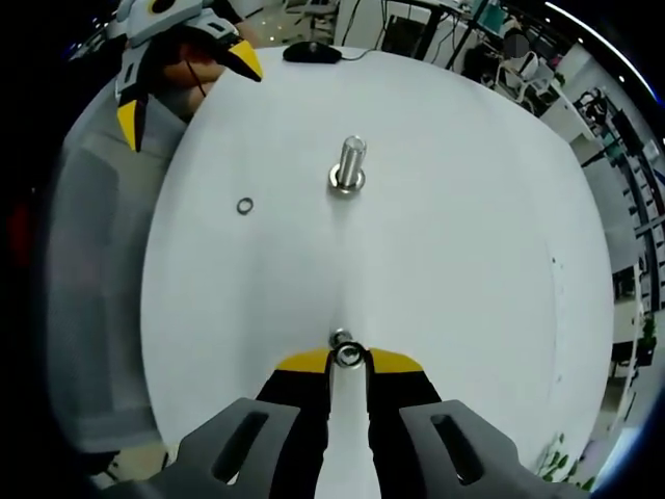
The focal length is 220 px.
[request] Work out how far the small washer @ <347, 357> is from the camera's viewpoint.
[reply] Its depth is about 125 millimeters.
[request] At what distance from the camera does pixel <329, 93> appear?
[reply] Approximately 264 millimeters.
[request] At what distance from the camera does pixel <329, 266> appear?
[reply] Close to 198 millimeters.
[request] Determine the distance from the small washer @ <347, 357> to pixel <214, 212>.
[reply] approx 186 millimeters
[request] camera to pixel <214, 212> distance pls
[reply] It's 199 millimeters away.
[request] What's the distance to pixel <155, 232> from the camera position?
[reply] 185 millimeters from the camera.
[request] How far does the camera sit from pixel <485, 97>?
[reply] It's about 343 millimeters away.
[request] Along the viewing direction, how far away is pixel <452, 297>?
[reply] It's about 204 millimeters away.
